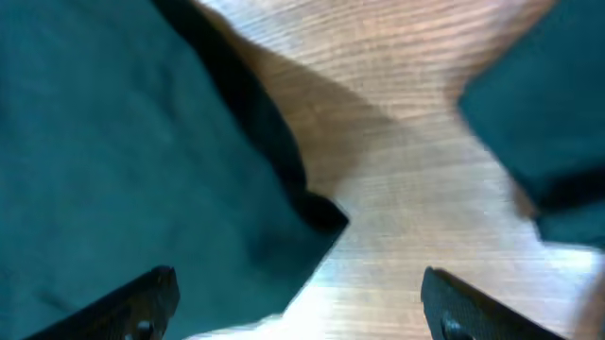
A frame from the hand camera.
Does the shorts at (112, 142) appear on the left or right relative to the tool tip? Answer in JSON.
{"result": "left"}
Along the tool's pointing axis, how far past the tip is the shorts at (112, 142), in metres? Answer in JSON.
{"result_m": 0.095}
